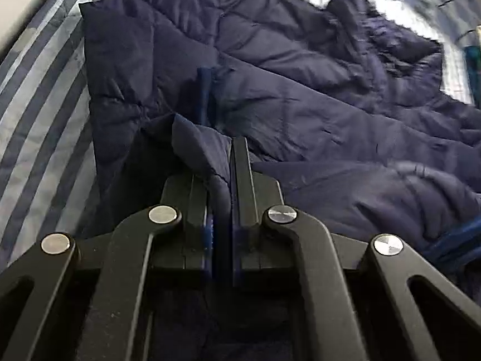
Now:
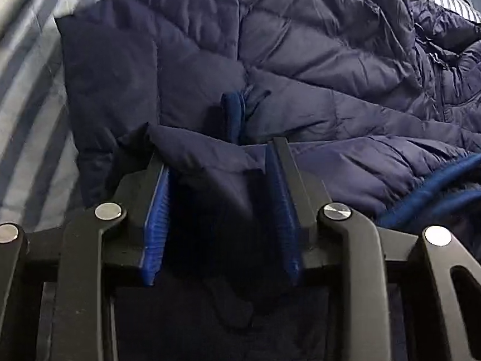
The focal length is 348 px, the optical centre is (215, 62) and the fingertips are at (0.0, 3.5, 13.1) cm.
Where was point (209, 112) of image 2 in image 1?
[189, 81]
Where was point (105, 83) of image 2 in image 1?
[116, 50]
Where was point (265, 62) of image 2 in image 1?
[234, 51]
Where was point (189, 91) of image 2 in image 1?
[175, 63]
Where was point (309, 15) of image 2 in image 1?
[274, 21]
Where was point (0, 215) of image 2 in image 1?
[24, 144]
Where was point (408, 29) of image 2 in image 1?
[360, 38]
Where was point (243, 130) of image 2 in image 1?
[211, 93]
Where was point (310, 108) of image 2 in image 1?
[264, 86]
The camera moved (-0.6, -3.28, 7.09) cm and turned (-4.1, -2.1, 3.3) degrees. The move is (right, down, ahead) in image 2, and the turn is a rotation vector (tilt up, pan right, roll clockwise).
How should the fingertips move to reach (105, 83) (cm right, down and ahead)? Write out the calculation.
Match in image 1: (116, 50)
Lens distortion: small
Without the rotation = (116, 50) rotated by (4.1, 2.1, -3.3) degrees = (128, 31)
Disparity in y = 31 - 83 = -52 px
Pixels from centre = 31 - 62 = -31 px
Depth = (focal length * move down - pixels from centre * move ahead) / disparity = (348 * (-3.28) - (-31) * 7.09) / (-52) = (-1141.44 - (-219.79)) / (-52) = -921.65 / (-52) = 17.7 cm
Right of the camera: about -5.8 cm
Down from the camera: about 1.1 cm
Offset = (right, down, depth) - fingertips = (-5.8, 1.1, 17.7) - (0.0, 3.5, 13.1) = (-5.8, -2.4, 4.6) cm
Would closing now pinch that exact spot? no
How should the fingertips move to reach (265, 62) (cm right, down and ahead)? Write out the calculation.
Match in image 1: (234, 51)
Lens distortion: small
Without the rotation = (234, 51) rotated by (4.1, 2.1, -3.3) degrees = (246, 24)
Disparity in y = 24 - 62 = -38 px
Pixels from centre = 24 - 62 = -38 px
Depth = (focal length * move down - pixels from centre * move ahead) / disparity = (348 * (-3.28) - (-38) * 7.09) / (-38) = (-1141.44 - (-269.42)) / (-38) = -872.02 / (-38) = 22.9 cm
Right of the camera = (x - centre x) * depth / focal length = (265 - 215) * 22.9 / 348 = 3.3 cm
Down from the camera = (y - centre y) * depth / focal length = (62 - 62) * 22.9 / 348 = 0.0 cm
Offset = (right, down, depth) - fingertips = (3.3, 0.0, 22.9) - (0.0, 3.5, 13.1) = (3.3, -3.5, 9.8) cm
Would closing now pinch that exact spot? no
